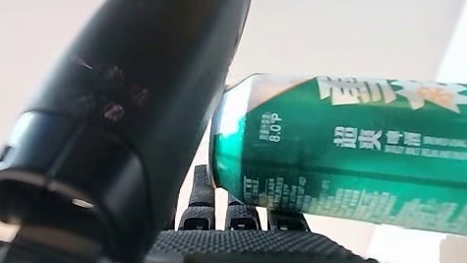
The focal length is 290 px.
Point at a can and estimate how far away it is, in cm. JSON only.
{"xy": [374, 162], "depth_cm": 10.8}
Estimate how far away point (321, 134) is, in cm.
11.1
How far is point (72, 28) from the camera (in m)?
0.337
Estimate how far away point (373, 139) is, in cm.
10.8
